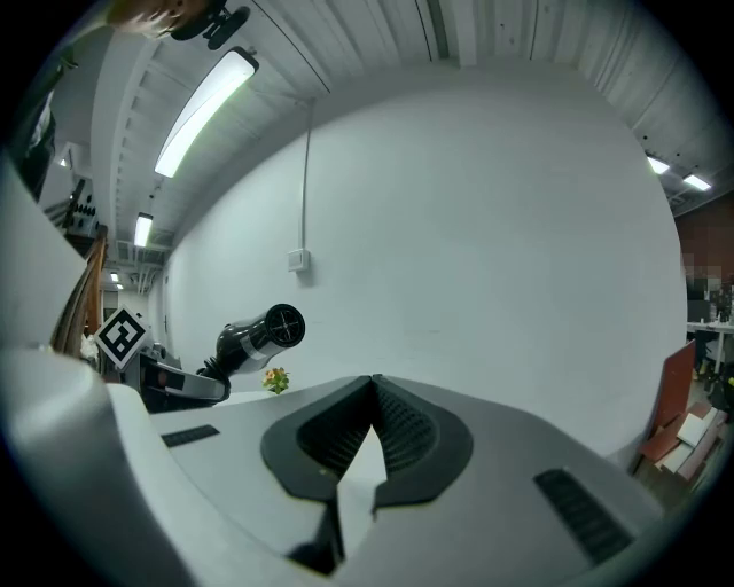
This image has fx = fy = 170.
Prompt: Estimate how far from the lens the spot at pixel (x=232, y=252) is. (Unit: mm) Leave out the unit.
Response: 966

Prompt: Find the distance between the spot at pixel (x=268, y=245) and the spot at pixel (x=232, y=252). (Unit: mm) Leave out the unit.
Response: 425

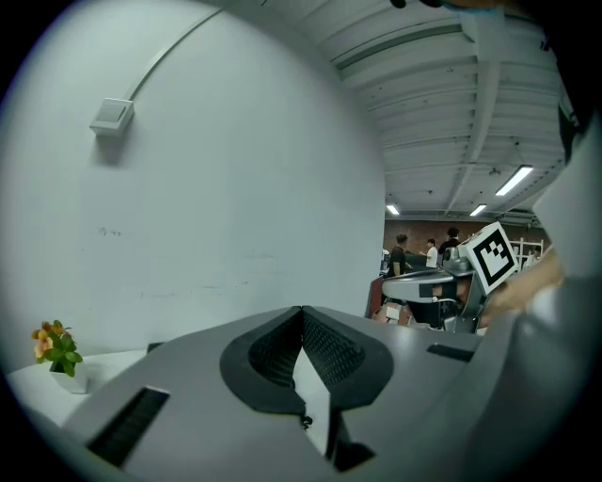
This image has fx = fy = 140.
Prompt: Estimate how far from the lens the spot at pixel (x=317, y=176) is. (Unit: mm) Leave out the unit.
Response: 618

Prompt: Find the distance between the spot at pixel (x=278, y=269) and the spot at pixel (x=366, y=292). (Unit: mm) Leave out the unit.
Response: 1078

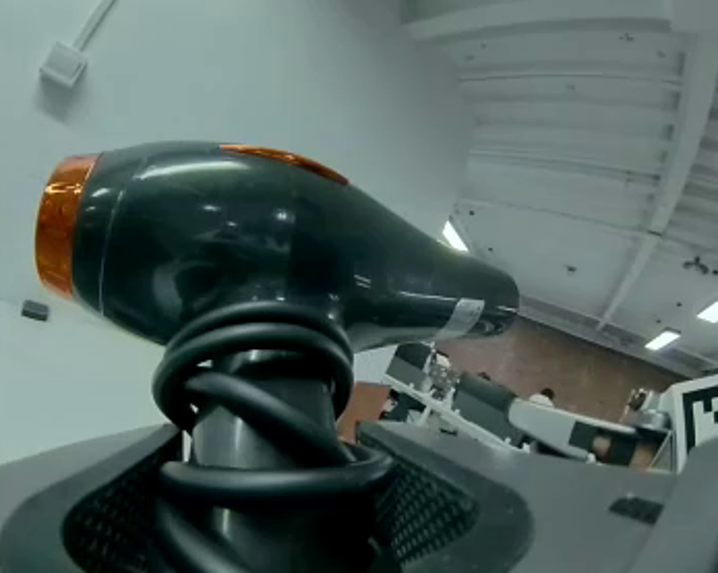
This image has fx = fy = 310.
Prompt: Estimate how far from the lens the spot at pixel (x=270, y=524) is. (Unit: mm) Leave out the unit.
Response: 71

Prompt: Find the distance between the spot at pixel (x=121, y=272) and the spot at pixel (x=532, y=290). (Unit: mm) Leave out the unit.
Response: 5917

